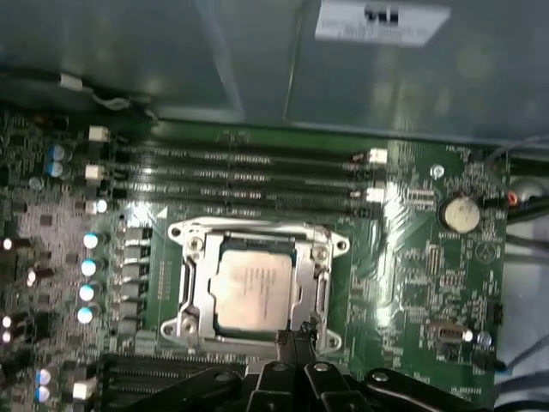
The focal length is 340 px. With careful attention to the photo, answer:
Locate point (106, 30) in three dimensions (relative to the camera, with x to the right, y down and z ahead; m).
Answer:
(-0.052, -0.056, 0.104)

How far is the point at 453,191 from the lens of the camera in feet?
0.649

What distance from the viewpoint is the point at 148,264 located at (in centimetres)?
19.5

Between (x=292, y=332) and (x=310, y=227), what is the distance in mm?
65

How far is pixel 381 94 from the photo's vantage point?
13.7 cm

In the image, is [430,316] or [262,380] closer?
[262,380]

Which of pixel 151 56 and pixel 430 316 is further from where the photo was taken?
pixel 430 316

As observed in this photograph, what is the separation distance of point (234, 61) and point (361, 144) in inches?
4.00

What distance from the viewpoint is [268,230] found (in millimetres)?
193

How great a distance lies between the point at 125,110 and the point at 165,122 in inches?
0.86

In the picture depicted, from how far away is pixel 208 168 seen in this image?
19.4cm

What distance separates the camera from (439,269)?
0.198 m

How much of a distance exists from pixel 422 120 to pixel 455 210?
0.196 feet

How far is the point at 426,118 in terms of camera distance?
6.42 inches

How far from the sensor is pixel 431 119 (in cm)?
16.4

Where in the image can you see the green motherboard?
(412, 258)

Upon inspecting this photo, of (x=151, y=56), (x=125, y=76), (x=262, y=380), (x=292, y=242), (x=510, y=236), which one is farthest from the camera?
(x=510, y=236)

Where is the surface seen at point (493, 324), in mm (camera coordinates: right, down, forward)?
(128, 66, 195)

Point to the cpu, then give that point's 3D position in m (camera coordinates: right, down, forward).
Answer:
(250, 289), at (-0.012, 0.044, 0.188)
